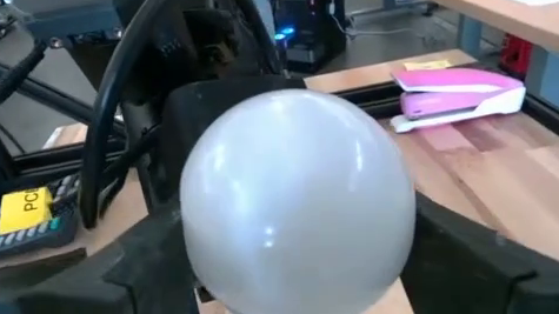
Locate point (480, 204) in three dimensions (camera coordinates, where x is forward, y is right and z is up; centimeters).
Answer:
(39.1, 19.8, -4.6)

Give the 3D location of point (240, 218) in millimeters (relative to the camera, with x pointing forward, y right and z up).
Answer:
(74, -7, -12)

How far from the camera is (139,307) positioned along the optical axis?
0.061 meters

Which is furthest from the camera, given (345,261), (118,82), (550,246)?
(550,246)

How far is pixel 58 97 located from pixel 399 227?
51.1 centimetres

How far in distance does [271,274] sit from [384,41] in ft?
8.964

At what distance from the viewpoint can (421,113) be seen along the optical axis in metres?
0.499

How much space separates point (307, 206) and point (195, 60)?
12.4 cm

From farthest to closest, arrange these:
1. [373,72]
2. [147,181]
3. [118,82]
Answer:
[373,72] → [147,181] → [118,82]

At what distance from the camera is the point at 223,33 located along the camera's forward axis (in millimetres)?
176

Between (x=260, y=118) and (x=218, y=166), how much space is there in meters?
0.013

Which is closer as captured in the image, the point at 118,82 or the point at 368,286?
the point at 368,286

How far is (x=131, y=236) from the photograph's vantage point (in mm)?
76

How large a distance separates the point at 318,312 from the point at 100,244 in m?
0.413

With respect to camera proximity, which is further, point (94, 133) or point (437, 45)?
point (437, 45)

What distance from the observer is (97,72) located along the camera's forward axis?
16.7cm

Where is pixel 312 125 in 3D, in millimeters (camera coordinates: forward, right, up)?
(79, 7, 7)

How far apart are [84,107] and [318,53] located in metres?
1.998

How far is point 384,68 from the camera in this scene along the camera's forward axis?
0.675 m

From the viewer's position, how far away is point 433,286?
8.4 centimetres

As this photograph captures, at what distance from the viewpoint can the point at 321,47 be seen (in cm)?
235.9

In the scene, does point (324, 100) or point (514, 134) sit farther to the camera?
point (514, 134)

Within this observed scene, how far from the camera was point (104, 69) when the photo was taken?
0.544 feet
